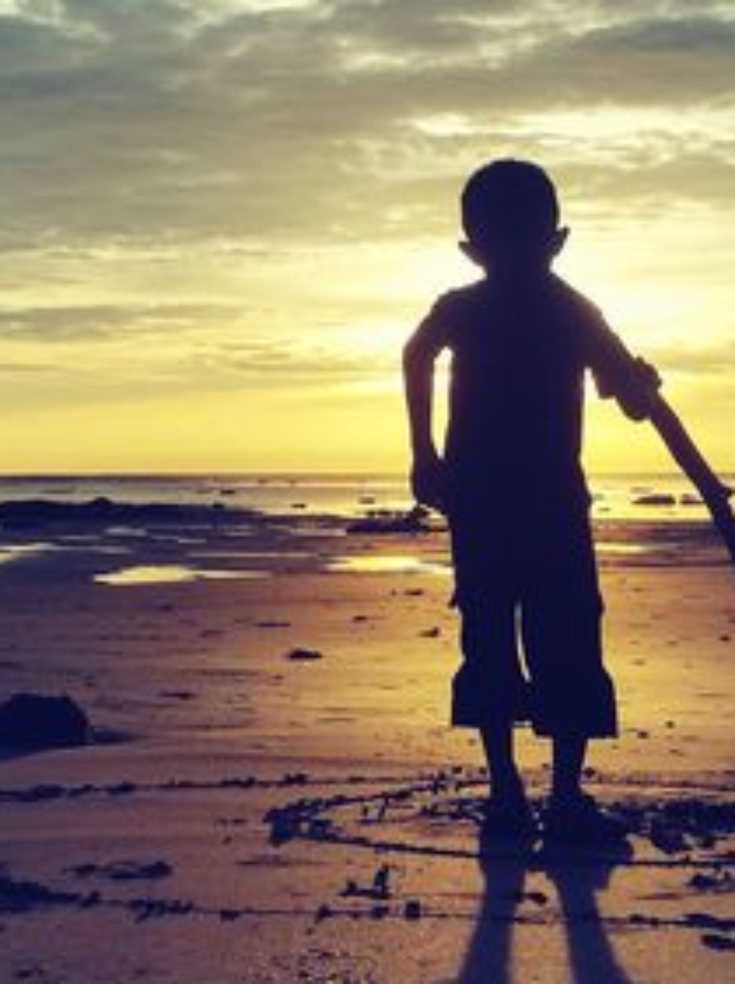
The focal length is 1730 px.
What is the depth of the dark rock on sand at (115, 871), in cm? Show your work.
Edge pixels: (68, 871), (174, 867)
Actual size ~ 36.9 cm
Size in pixels = sqrt((174 - 68)**2 + (871 - 867)**2) = 106 px
Distance = focal length * actual size / size in pixels = 1730 * 36.9 / 106 = 602.2 cm
